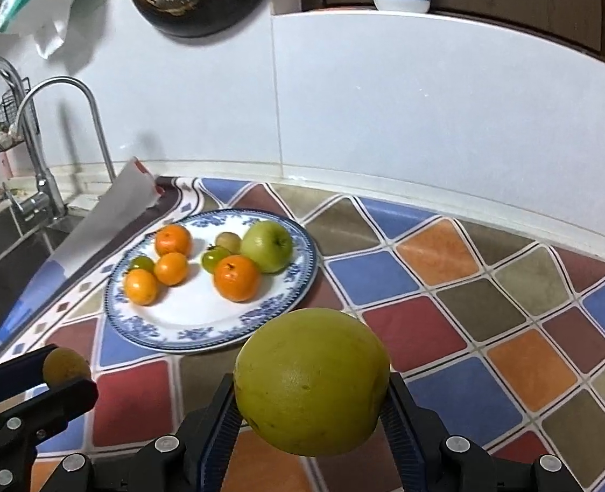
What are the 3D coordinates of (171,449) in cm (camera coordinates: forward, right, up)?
(6.8, -3.4, -5.1)

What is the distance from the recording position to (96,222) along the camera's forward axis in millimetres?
387

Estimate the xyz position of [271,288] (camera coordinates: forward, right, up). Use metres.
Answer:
(0.294, -0.028, -0.037)

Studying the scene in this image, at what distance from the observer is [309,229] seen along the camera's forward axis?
37.8 cm

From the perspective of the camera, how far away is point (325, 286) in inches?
11.88

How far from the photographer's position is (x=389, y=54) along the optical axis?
0.927 ft

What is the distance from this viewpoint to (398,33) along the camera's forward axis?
26.6cm

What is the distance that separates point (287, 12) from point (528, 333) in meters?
0.418

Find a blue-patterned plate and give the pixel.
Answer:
(274, 310)

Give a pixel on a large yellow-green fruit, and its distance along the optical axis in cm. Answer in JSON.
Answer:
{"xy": [312, 380], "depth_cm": 8.2}

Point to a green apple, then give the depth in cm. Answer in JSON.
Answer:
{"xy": [267, 246], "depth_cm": 29.5}

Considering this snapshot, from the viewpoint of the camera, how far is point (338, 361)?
0.085 metres

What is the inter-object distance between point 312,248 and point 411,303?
0.360ft

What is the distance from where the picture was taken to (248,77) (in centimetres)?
35.6

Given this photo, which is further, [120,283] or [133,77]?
[133,77]

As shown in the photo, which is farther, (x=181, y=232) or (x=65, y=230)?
(x=65, y=230)

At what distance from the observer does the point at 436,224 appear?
32.1 cm

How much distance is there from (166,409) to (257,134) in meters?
0.322

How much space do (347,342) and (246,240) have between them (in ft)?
0.743

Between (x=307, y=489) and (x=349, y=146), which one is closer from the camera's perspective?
(x=307, y=489)
